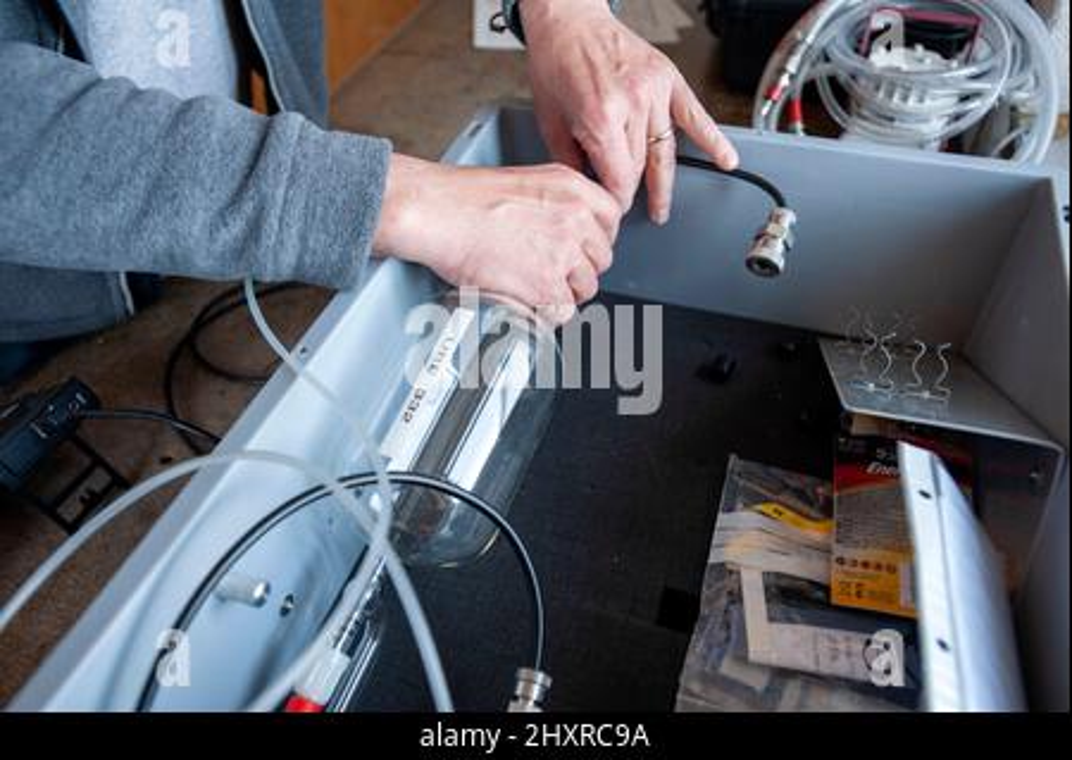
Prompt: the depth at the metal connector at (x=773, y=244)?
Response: 25.9 inches

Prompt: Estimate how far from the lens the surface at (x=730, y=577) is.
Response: 24.0 inches

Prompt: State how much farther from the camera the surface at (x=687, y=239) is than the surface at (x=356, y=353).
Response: 5.7 inches

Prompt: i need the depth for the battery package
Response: 24.1 inches

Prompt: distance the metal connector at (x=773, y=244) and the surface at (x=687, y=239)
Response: 3.9 inches

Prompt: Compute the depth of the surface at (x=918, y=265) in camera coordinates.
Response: 27.9 inches

